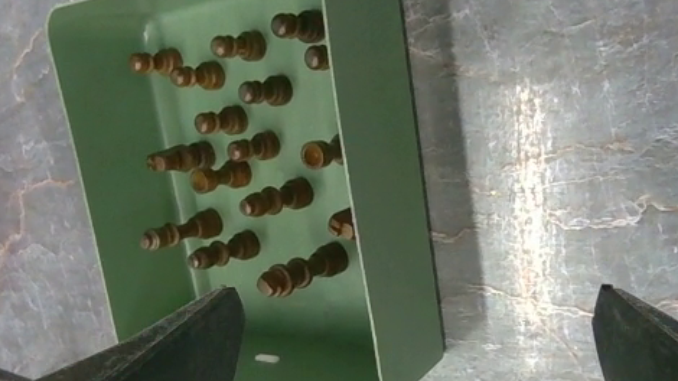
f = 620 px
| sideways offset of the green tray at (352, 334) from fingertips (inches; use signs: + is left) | 1.4 |
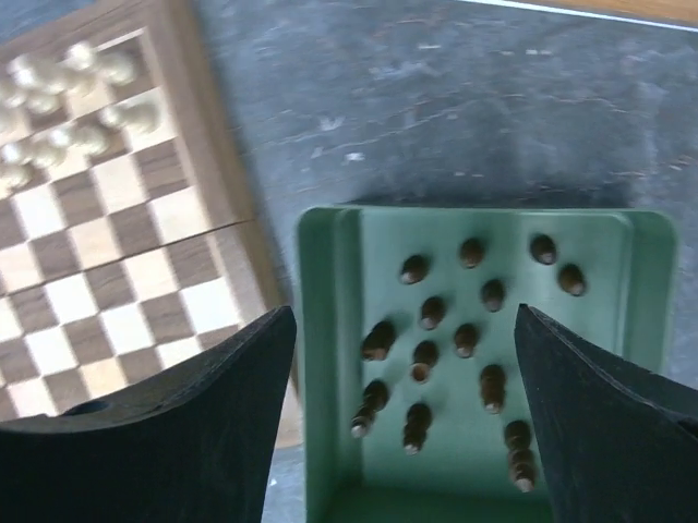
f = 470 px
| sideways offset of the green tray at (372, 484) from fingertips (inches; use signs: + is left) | 0.9 |
